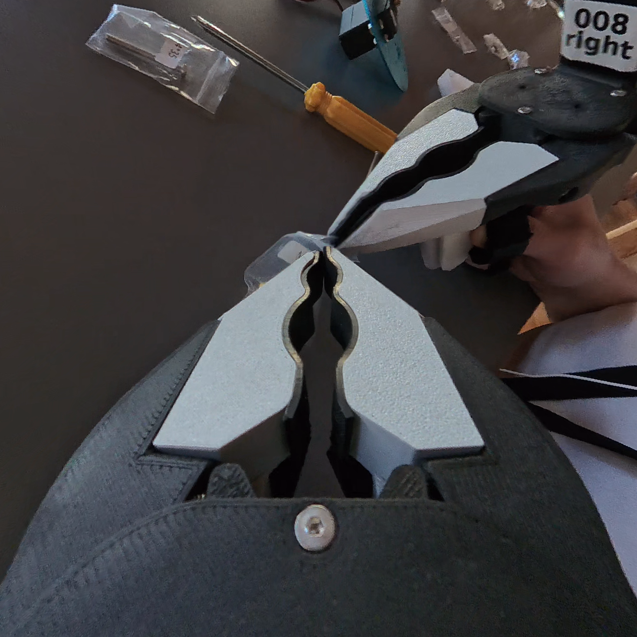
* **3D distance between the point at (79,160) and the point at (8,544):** 13.0 centimeters
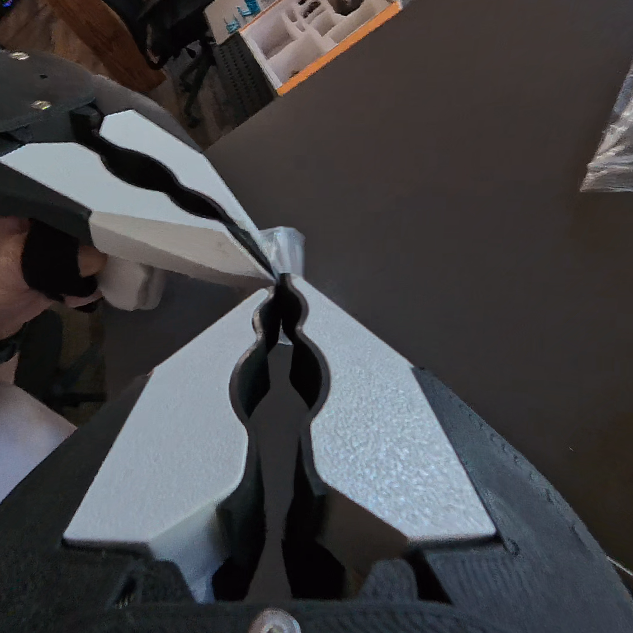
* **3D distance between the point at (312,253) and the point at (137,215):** 7.5 centimeters
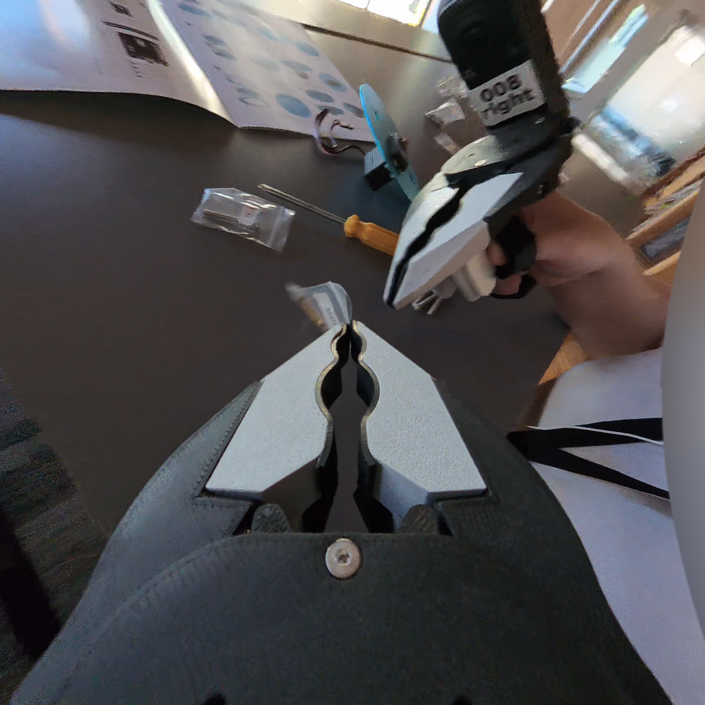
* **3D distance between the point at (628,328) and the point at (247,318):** 34.1 centimeters
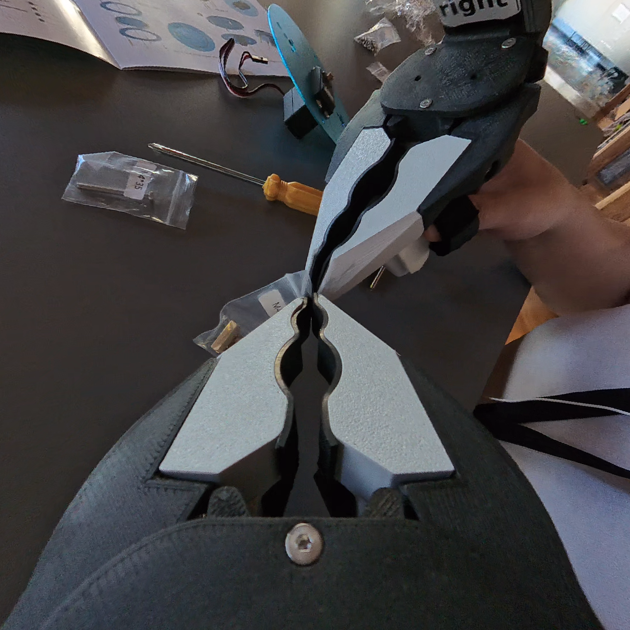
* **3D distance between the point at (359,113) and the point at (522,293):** 22.6 centimeters
